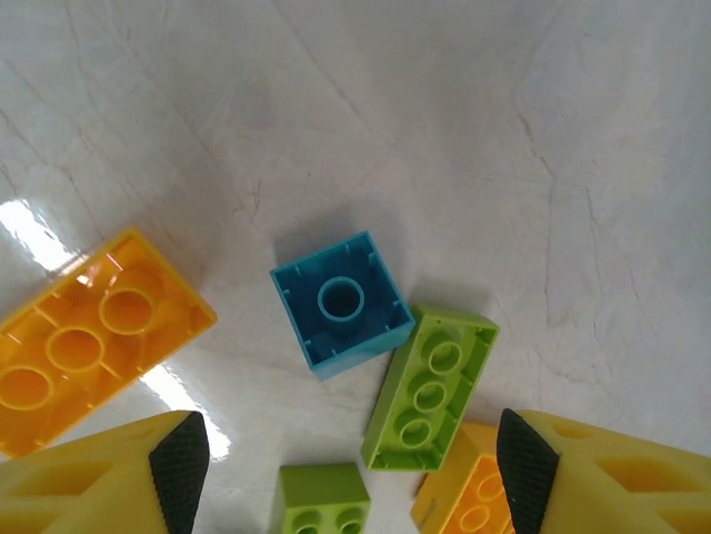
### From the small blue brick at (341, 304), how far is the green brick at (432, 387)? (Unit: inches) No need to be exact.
roughly 2 inches

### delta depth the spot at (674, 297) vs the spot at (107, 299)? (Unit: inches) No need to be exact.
roughly 3 inches

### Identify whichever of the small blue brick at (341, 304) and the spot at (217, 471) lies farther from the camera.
the spot at (217, 471)

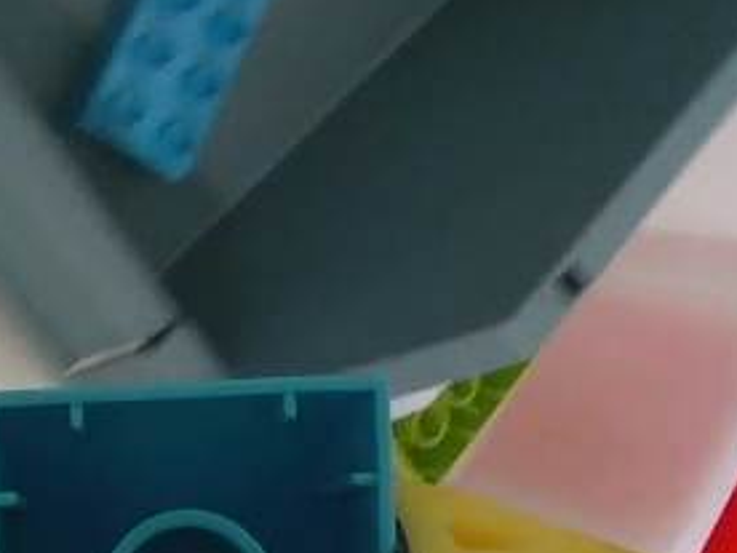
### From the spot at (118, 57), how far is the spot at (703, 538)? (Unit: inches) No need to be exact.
roughly 8 inches

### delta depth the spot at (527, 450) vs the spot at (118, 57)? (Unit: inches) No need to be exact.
roughly 5 inches

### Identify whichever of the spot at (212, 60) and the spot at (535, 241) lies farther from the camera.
the spot at (212, 60)

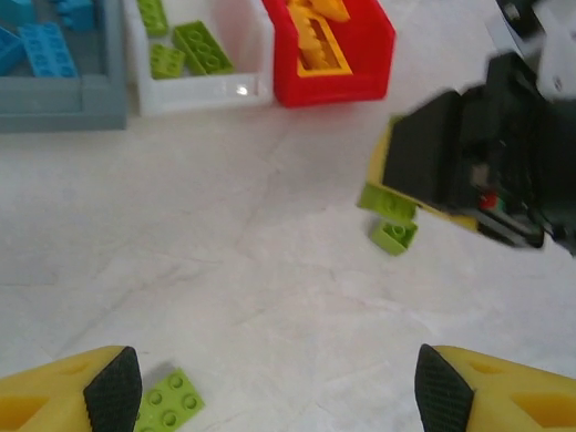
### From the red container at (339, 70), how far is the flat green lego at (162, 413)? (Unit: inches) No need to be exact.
roughly 14 inches

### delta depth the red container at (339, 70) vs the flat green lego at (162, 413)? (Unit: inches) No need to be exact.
roughly 6 inches

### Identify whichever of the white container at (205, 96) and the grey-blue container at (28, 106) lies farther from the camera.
the white container

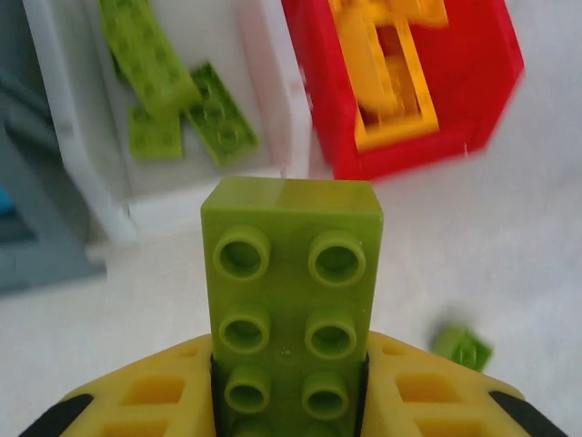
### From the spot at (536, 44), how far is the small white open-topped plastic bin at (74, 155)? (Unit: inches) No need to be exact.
roughly 14 inches

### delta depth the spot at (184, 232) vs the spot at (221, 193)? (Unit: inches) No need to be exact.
roughly 7 inches

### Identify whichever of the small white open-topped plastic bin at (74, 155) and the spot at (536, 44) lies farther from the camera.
the spot at (536, 44)

